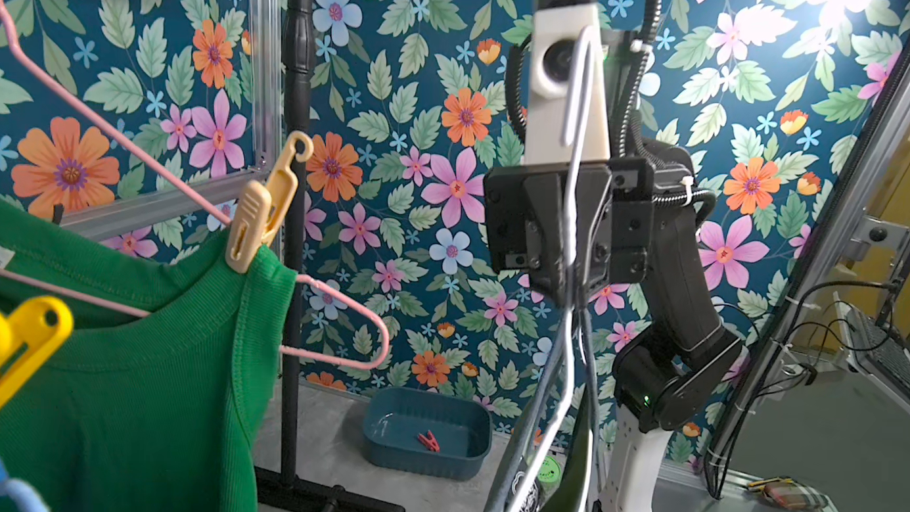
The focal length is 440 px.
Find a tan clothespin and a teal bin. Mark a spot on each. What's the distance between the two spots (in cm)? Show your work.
Tan clothespin: at (263, 203), depth ≈ 20.9 cm
Teal bin: at (403, 411), depth ≈ 96.2 cm
Gap across the image ≈ 27.2 cm
Depth gap = 96.2 - 20.9 = 75.3 cm
Distance = √(gap across the image² + depth gap²) = √(27.2² + 75.3²) = 80.1 cm
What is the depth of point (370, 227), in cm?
90.6
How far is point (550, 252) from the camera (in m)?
0.239
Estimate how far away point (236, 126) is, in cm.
76.9
